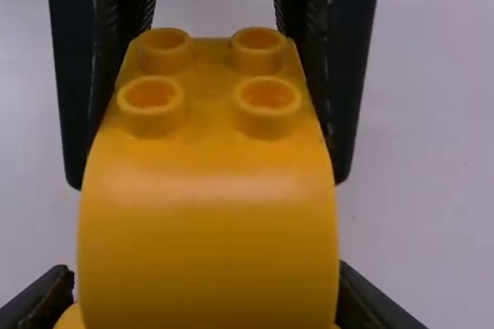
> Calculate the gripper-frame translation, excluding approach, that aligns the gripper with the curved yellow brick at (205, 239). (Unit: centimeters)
0.1 centimetres to the right, 4.1 centimetres up.
